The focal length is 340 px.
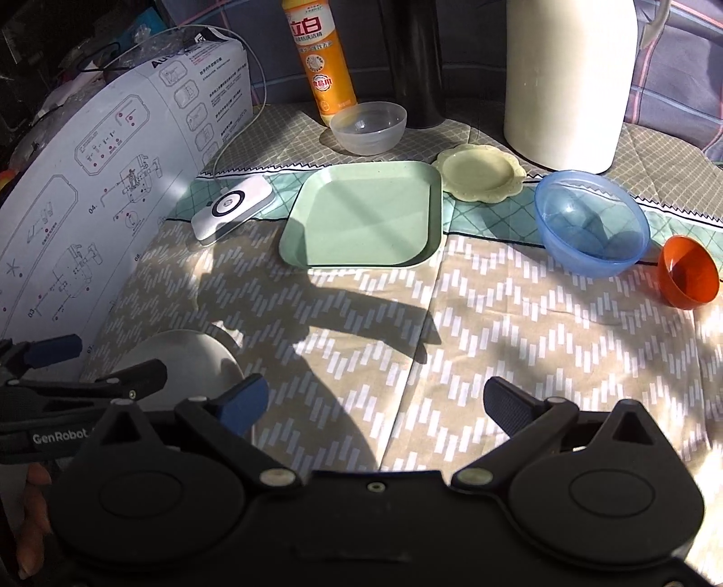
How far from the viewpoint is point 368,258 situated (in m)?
0.281

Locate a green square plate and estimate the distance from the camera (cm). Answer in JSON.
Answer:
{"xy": [361, 216], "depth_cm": 31.1}

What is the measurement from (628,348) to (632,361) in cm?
1.1

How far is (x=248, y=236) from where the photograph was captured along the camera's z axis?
1.076ft

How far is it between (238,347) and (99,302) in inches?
9.27

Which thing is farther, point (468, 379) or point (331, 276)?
point (331, 276)

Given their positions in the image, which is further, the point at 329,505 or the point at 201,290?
the point at 201,290

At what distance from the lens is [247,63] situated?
1.430 feet

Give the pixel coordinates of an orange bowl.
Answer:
[689,278]

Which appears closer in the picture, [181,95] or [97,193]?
[97,193]

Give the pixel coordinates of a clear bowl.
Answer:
(368, 126)

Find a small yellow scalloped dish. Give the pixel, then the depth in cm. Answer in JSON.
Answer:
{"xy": [481, 174], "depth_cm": 32.0}

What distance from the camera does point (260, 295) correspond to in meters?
0.281

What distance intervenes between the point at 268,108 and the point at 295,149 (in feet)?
0.562

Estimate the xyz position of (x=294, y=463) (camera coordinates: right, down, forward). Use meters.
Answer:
(-0.052, 0.108, 0.195)

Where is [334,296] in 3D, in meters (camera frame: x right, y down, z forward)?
(-0.032, -0.001, 0.265)

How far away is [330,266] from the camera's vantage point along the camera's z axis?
284 mm

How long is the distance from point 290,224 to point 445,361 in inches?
7.78

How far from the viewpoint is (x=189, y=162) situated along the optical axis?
0.406 meters

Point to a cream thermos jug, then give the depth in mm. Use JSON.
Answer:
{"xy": [564, 76], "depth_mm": 230}

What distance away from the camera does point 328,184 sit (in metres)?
0.347

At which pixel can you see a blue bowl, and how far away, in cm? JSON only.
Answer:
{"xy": [592, 225], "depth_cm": 26.1}

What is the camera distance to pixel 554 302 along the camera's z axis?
230mm
